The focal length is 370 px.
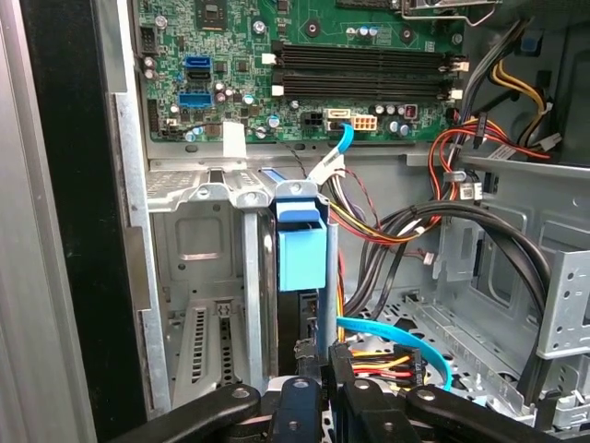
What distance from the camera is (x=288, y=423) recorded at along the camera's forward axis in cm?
8.9

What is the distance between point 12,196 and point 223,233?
0.161 meters

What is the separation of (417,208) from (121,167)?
0.214 metres

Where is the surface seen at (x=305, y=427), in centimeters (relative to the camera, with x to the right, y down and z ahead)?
(0.3, 4.8, 8.7)

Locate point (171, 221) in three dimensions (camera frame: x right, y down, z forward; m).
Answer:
(-0.102, -0.003, 0.299)

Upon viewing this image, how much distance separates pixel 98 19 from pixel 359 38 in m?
0.218

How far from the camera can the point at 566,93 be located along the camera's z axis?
1.082ft

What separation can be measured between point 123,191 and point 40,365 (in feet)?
0.907

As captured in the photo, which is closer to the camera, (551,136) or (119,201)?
(119,201)

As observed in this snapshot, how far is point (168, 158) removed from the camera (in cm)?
27.9

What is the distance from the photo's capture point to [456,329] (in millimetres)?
304

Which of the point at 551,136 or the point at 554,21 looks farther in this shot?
the point at 551,136

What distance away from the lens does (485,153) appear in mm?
291

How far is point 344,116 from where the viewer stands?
0.285 meters

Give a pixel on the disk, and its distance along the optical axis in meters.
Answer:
(302, 253), 0.158 meters

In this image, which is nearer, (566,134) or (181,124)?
(181,124)

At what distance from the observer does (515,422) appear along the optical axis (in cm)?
8.8

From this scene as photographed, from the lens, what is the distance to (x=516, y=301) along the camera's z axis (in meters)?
0.257
